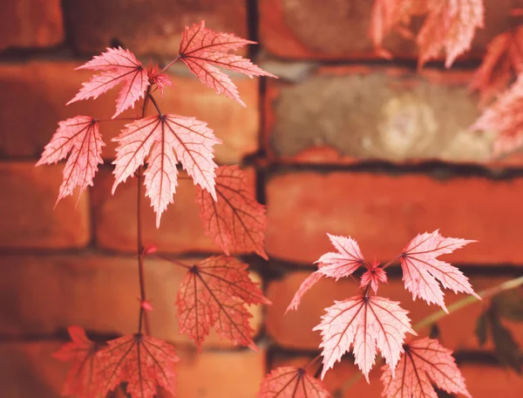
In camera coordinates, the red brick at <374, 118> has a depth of 59 centimeters.
